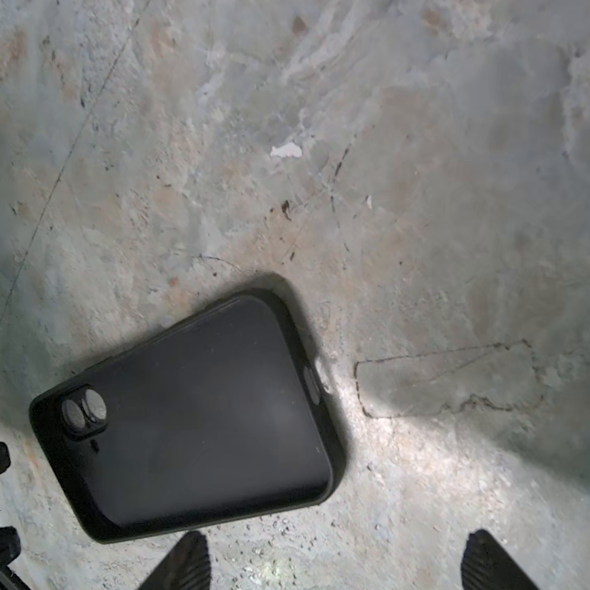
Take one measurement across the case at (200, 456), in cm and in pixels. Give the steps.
True size ≈ 7.8 cm
Opposite edges: (146, 337), (230, 521)
Apparent size = sqrt((230 - 146)^2 + (521 - 337)^2) = 202 px
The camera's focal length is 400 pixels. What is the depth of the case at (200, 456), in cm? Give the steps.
Distance from the camera = focal length * true size / apparent size = 400 * 7.8 / 202 = 15.4 cm
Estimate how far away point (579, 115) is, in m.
0.096
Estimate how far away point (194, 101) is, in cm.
13.8
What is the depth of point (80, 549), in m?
0.220
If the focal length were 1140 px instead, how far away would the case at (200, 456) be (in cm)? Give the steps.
Distance from the camera = focal length * true size / apparent size = 1140 * 7.8 / 202 = 44.0 cm
